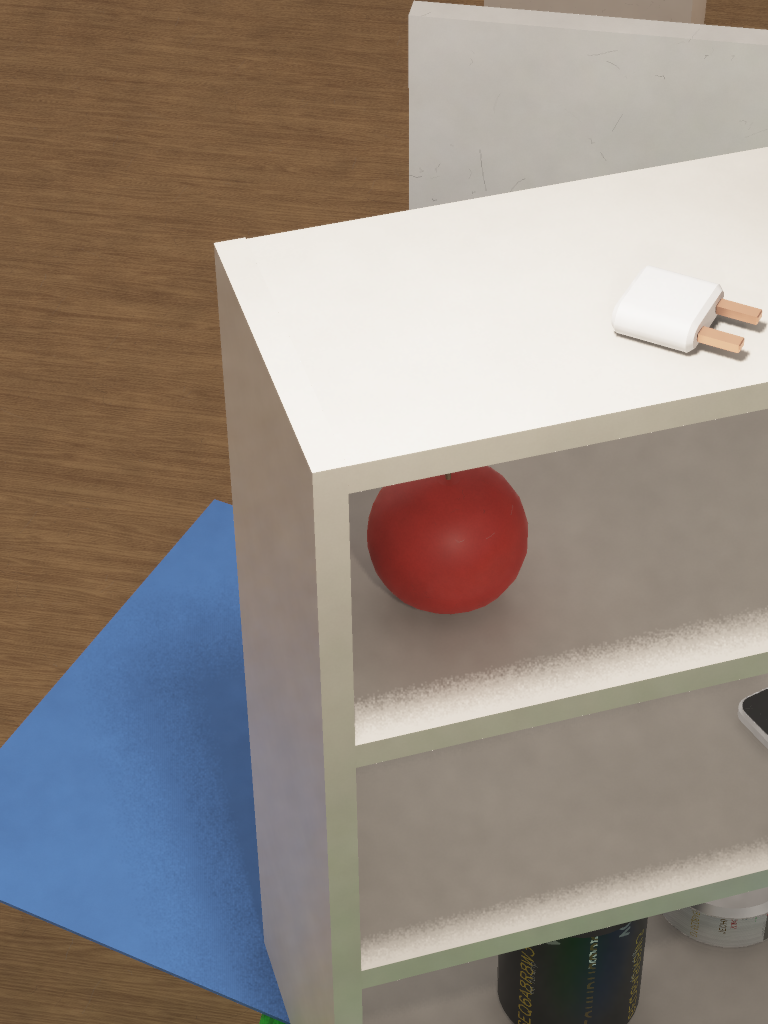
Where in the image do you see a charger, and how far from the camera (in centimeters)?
(678, 311), 93.8 centimeters

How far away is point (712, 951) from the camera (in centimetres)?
131.1

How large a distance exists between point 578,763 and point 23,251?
6.373 feet

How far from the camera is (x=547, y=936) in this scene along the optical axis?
1130mm

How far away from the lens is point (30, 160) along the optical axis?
3162 mm

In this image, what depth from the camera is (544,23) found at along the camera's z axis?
146.6cm

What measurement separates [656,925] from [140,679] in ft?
1.291

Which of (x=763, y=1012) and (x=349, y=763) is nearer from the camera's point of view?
(x=349, y=763)

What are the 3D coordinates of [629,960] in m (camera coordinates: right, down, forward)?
(0.134, 0.245, 1.223)

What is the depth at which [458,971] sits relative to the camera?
1.302 m

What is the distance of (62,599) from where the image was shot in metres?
2.483

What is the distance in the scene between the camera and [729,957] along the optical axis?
4.291 feet

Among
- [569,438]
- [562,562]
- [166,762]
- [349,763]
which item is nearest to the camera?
[569,438]

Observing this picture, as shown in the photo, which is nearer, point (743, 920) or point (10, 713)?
point (743, 920)

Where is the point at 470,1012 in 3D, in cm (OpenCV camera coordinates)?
(4.9, 28.6, 128.1)

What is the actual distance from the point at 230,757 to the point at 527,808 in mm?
321

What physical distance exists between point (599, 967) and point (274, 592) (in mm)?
320

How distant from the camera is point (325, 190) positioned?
3.096m
